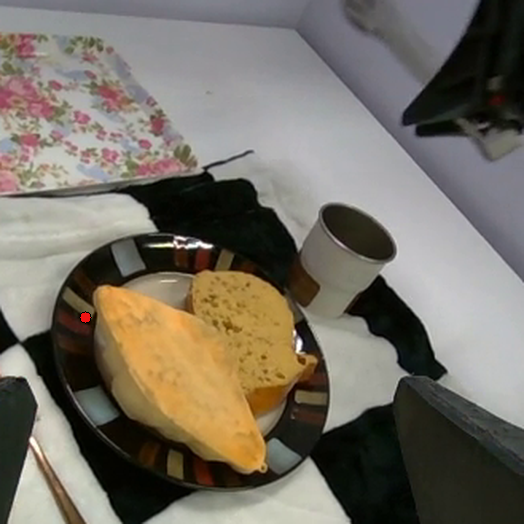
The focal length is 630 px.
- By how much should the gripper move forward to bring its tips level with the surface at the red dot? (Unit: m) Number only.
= 0.20
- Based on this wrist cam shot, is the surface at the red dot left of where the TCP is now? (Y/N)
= Y
